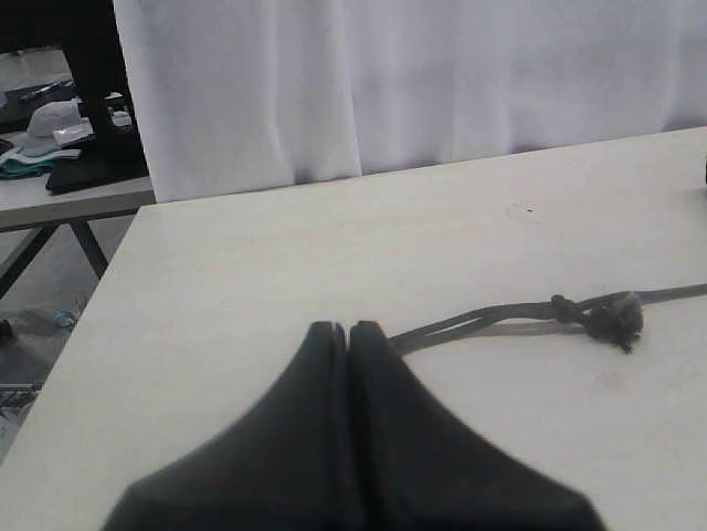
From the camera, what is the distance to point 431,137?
0.690 meters

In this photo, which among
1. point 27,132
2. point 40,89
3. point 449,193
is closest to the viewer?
point 449,193

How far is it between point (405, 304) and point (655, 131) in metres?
0.476

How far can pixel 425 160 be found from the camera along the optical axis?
2.320 feet

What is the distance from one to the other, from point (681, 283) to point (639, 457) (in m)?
0.188

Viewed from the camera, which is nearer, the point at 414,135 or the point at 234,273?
the point at 234,273

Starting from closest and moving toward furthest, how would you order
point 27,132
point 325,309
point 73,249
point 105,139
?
point 325,309 < point 105,139 < point 27,132 < point 73,249

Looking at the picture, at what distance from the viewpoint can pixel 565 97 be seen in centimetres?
68.1

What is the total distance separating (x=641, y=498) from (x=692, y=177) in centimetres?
42.8

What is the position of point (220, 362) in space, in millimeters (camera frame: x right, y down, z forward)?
(-102, 95, 426)

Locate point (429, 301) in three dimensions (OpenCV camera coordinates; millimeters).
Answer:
(66, 51, 461)

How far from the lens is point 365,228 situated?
0.585 m

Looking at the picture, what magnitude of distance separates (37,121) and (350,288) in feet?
2.634

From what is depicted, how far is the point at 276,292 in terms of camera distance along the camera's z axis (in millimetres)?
499

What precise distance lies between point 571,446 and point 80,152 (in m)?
0.803

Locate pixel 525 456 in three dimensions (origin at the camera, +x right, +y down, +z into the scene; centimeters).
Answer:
(10.3, 12.7, 32.4)

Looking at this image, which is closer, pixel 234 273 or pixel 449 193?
pixel 234 273

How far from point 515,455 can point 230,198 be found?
477 mm

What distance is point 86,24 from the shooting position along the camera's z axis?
2.250ft

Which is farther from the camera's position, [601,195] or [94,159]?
[94,159]

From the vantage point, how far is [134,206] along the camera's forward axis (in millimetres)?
750

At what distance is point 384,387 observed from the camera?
85mm

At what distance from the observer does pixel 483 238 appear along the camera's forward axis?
54.0cm
